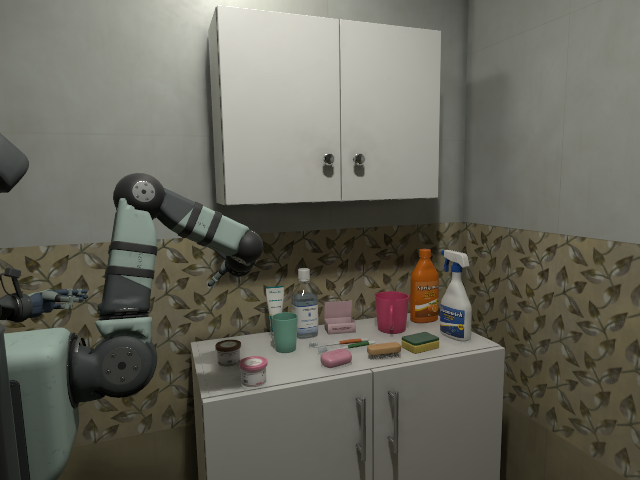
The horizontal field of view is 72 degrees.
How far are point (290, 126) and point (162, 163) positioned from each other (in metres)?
0.398

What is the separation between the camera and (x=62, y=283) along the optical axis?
1228mm

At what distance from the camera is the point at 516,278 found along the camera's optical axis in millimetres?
1426

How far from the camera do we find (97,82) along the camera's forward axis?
3.931 ft

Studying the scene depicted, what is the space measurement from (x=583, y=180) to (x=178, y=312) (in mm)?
1214

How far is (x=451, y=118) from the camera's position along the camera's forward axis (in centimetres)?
159.2

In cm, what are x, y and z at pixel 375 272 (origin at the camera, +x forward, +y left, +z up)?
(156.2, -19.7, -11.6)

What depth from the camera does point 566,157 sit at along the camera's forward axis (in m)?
1.224

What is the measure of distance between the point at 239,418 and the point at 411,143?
896 mm

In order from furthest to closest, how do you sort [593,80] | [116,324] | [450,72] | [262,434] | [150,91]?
[450,72]
[150,91]
[593,80]
[262,434]
[116,324]

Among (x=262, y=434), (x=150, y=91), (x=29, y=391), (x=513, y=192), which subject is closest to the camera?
(x=29, y=391)

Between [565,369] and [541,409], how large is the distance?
0.178 m

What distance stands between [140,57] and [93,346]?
2.738 feet

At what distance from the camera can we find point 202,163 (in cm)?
131.7

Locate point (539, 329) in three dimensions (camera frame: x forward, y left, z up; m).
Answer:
(1.351, -0.675, -0.275)

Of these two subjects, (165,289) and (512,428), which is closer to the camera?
(165,289)

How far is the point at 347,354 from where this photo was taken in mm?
1183

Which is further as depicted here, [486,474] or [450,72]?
[450,72]

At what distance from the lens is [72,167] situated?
1202 mm

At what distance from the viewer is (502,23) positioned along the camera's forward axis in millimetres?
1415

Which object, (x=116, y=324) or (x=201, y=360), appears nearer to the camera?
(x=116, y=324)

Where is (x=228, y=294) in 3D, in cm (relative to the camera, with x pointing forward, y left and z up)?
(139.1, 29.0, -17.3)

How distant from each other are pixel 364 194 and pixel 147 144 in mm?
641
